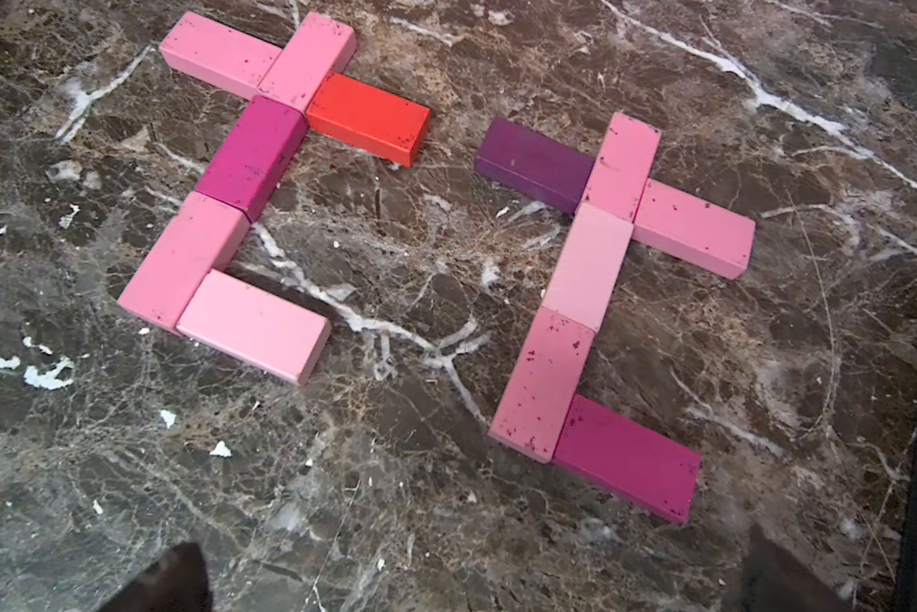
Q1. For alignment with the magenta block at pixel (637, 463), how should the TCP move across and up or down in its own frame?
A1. The sideways and vertical offset from the gripper's axis to the magenta block at pixel (637, 463) is 2.8 inches right and 3.4 inches down.

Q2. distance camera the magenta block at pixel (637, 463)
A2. The range from the camera to the magenta block at pixel (637, 463) is 9.1 inches.

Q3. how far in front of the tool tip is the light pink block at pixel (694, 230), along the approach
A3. The forward distance from the fingertips along the tool axis to the light pink block at pixel (694, 230) is 7.6 inches.

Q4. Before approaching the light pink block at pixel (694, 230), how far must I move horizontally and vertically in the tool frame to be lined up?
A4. The sideways and vertical offset from the gripper's axis to the light pink block at pixel (694, 230) is 4.5 inches right and 0.8 inches down.

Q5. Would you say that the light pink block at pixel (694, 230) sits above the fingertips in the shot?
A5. Yes.

